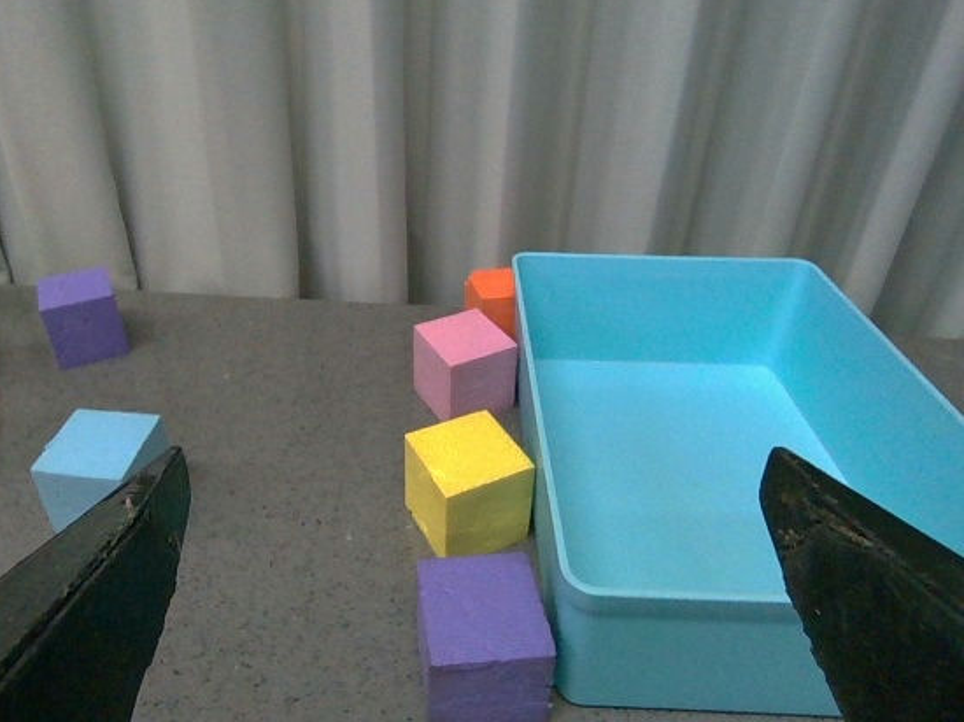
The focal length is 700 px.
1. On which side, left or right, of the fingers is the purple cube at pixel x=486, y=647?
right
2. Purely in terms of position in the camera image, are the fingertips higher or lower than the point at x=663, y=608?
higher
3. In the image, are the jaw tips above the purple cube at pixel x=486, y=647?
yes
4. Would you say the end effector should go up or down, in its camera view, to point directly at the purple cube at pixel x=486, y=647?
down
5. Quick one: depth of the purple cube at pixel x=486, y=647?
~12.3 inches
